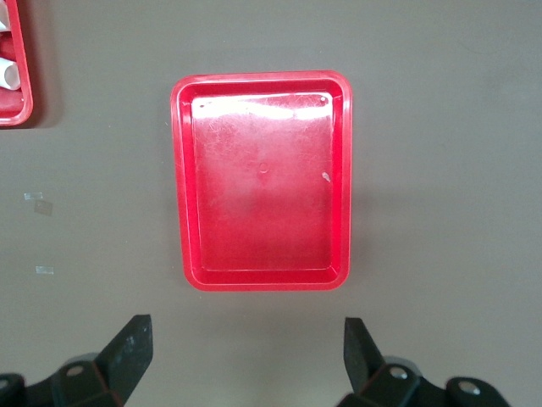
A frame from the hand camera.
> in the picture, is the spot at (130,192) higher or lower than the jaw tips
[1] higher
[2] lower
[1] higher
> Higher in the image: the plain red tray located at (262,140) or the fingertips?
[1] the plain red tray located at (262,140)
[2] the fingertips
[1] the plain red tray located at (262,140)
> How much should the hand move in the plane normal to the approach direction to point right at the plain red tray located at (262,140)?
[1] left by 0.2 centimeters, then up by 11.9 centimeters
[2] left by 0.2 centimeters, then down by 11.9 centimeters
[1] left by 0.2 centimeters, then up by 11.9 centimeters
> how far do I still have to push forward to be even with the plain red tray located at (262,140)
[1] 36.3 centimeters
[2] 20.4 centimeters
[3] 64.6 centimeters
[1] 36.3 centimeters
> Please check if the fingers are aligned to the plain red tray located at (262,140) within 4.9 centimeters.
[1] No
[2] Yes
[1] No
